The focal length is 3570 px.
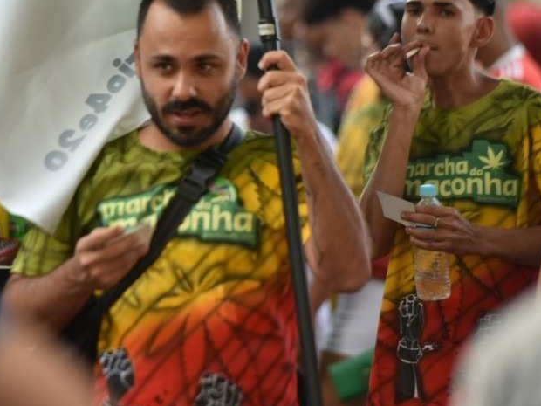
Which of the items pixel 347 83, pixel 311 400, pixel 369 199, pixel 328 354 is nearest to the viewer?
pixel 311 400

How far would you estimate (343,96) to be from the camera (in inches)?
715

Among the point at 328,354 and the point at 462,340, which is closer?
the point at 462,340

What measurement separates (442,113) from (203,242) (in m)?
1.19

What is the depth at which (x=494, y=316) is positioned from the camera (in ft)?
30.7

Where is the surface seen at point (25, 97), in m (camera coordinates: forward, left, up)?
(9.78, 0.67, 0.29)

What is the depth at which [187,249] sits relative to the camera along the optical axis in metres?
8.63

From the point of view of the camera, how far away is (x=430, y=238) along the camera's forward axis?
9084 mm

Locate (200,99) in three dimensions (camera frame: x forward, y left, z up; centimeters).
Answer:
(892, 18, 26)

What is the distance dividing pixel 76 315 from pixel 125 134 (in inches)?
30.4

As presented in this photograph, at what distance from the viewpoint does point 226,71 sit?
908cm

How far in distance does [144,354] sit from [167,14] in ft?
3.31

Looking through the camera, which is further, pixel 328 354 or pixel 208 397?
pixel 328 354

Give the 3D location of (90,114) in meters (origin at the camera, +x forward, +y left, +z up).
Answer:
(9.64, 0.49, 0.24)

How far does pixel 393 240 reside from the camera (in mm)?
9683

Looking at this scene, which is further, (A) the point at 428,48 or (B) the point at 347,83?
(B) the point at 347,83

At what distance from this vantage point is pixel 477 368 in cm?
427

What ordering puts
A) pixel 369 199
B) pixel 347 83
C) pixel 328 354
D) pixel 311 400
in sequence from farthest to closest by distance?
pixel 347 83 → pixel 328 354 → pixel 369 199 → pixel 311 400

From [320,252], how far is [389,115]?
0.79m

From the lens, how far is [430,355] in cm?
950

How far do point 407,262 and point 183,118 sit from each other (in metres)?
0.96

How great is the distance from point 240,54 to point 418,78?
487 millimetres

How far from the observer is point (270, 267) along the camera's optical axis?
8.67 m
